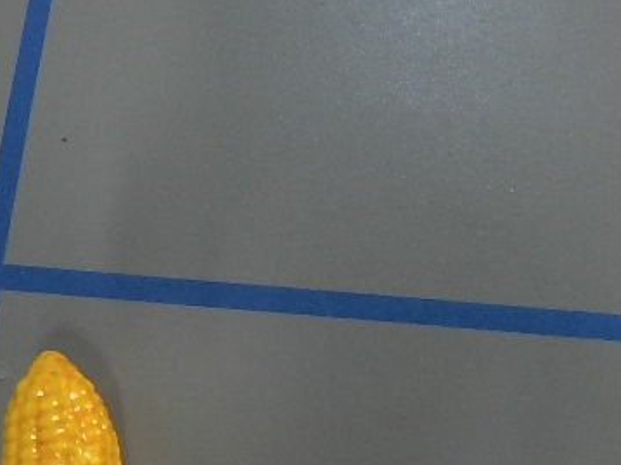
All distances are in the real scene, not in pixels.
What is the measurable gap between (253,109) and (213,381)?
0.108 metres

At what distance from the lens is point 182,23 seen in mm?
330

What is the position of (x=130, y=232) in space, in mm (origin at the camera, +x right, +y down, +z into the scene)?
(-71, 0, 317)

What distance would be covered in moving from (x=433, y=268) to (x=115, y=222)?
127 millimetres

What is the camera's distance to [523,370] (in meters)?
0.301

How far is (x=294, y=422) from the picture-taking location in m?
0.302

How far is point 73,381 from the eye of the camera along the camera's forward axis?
279 mm

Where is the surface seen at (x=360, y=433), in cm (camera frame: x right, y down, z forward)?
(1.9, 7.4, 30.0)

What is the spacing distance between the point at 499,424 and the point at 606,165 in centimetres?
10.9

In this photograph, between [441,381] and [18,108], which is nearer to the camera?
[441,381]

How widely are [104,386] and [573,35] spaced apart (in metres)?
0.232

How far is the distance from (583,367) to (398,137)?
0.112 m

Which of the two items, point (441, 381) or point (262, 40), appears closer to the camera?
point (441, 381)

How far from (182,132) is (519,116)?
136 millimetres

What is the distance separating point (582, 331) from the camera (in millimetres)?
302

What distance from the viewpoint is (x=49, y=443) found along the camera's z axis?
0.268m

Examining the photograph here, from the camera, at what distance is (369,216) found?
31.3 cm

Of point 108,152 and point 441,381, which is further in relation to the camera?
point 108,152

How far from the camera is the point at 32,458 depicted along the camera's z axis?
0.267m

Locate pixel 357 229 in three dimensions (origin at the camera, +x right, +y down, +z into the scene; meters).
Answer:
(0.018, -0.001, 0.312)

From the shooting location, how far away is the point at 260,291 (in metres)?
0.311
